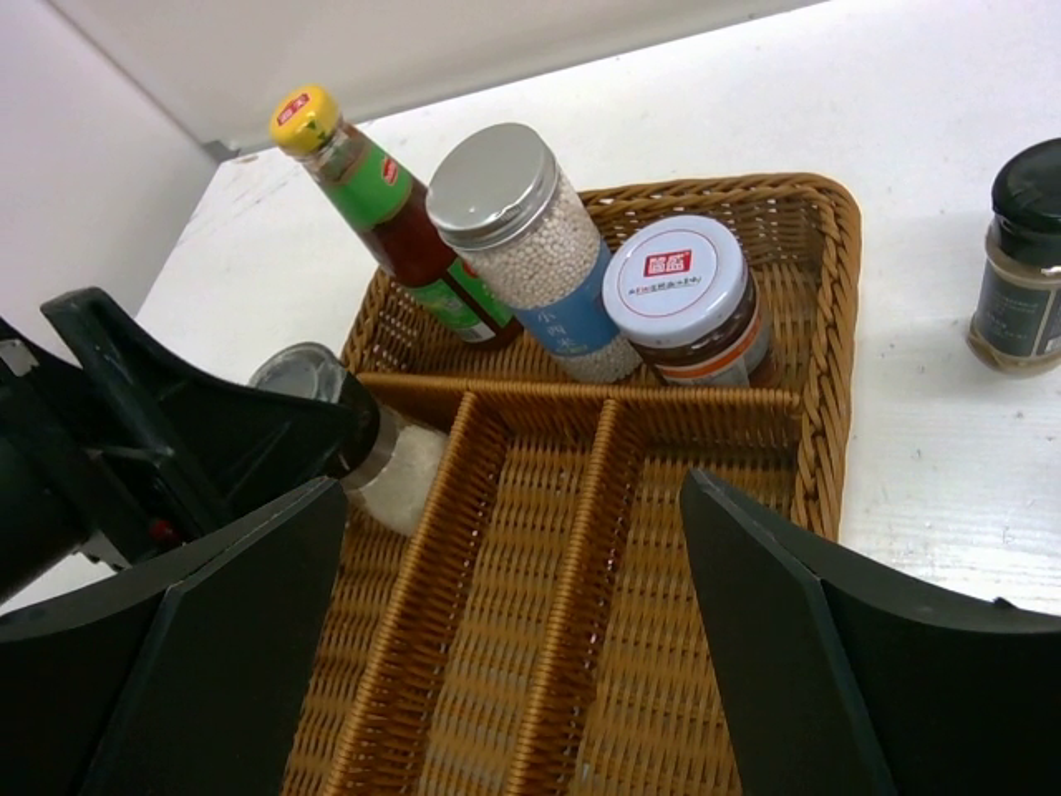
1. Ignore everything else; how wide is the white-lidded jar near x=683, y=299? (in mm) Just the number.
57
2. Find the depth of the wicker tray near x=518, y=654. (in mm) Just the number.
331
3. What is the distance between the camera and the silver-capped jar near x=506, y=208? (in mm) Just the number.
260
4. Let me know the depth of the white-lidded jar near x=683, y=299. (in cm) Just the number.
26.8
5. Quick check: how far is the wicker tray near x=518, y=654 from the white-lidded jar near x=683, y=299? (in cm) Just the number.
19.4
